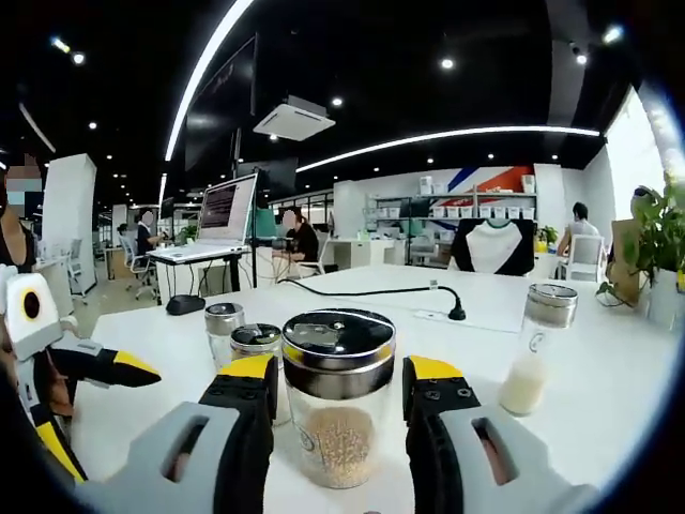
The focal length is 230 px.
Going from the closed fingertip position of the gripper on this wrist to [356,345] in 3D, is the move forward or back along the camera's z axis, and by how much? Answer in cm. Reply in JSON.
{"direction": "back", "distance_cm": 4.3}

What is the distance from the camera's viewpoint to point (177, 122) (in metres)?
2.104

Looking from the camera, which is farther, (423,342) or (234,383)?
(423,342)

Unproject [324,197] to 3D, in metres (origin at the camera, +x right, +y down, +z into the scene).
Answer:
(-0.401, -1.528, 5.721)

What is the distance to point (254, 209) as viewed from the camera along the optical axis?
174.3 centimetres

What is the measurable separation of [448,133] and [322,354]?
392.4cm

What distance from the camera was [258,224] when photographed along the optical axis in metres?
1.827

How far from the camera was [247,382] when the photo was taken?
0.232ft

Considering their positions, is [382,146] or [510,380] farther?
[382,146]

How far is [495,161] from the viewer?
386.2 centimetres

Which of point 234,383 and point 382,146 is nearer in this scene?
point 234,383

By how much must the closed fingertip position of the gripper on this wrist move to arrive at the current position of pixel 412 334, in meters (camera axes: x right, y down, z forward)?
(0.108, 0.074, 0.218)

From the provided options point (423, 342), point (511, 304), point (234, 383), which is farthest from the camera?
point (511, 304)

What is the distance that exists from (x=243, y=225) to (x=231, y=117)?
351 millimetres

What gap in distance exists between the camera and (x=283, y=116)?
2.562 metres

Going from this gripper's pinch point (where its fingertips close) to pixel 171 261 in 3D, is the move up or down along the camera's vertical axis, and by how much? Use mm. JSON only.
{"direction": "up", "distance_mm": 42}

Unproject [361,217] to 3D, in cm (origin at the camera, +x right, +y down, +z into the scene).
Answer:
(53.7, -99.4, 575.4)

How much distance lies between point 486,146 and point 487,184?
34.70 inches

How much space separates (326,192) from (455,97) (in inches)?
155.68

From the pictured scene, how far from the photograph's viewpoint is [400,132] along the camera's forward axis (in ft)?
12.481

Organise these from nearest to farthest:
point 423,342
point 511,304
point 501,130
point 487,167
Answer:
point 423,342
point 511,304
point 501,130
point 487,167

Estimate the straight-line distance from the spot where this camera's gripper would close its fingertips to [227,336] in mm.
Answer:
142

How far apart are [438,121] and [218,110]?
3.871 m

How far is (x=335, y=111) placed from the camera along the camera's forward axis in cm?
321.1

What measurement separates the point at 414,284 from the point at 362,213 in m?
5.220

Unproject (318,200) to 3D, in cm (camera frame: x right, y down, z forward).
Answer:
(-57.0, -145.3, 576.0)

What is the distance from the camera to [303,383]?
0.080 meters
